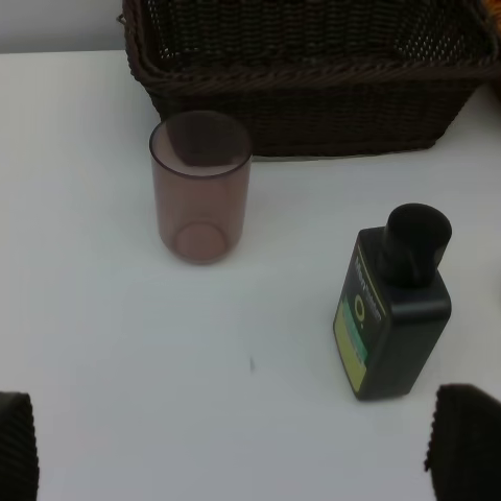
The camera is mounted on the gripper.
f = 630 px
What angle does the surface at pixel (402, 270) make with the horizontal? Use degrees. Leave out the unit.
88
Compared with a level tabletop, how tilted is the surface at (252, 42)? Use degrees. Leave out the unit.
71
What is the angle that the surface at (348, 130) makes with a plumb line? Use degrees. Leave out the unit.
12
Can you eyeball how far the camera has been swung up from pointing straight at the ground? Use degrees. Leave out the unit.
40
